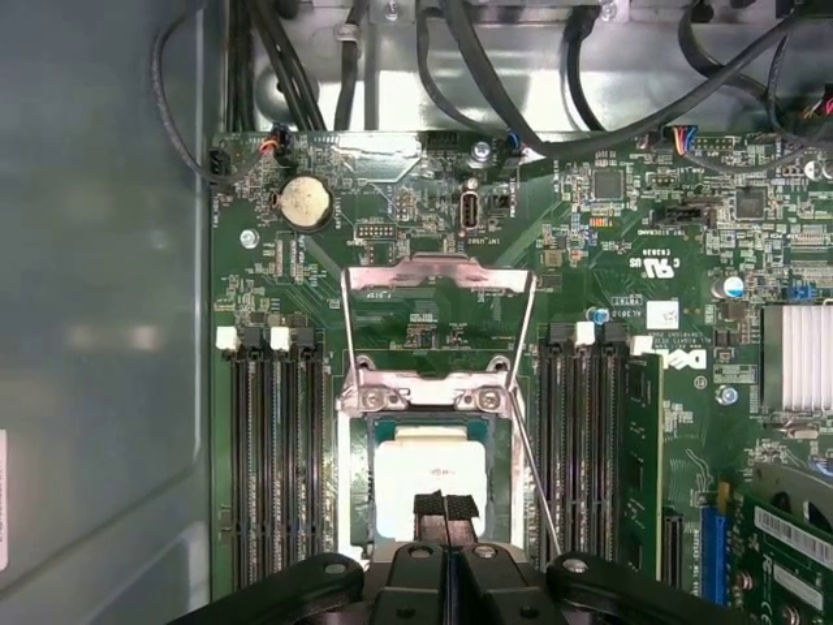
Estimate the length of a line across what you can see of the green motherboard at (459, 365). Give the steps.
Actual span ≈ 22.9 cm
Edge pixels: (212, 362), (762, 369)
Span in pixels = √((762 - 212)² + (369 - 362)²) = 550 px
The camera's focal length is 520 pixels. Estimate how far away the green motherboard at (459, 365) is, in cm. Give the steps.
Depth = focal length × actual span / span in pixels = 520 × 22.9 / 550 = 21.7 cm
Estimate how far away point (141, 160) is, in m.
0.17
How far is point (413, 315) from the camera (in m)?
0.21
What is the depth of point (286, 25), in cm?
23.0
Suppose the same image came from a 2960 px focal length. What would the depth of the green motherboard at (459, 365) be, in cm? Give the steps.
Depth = focal length × actual span / span in pixels = 2960 × 22.9 / 550 = 123.2 cm
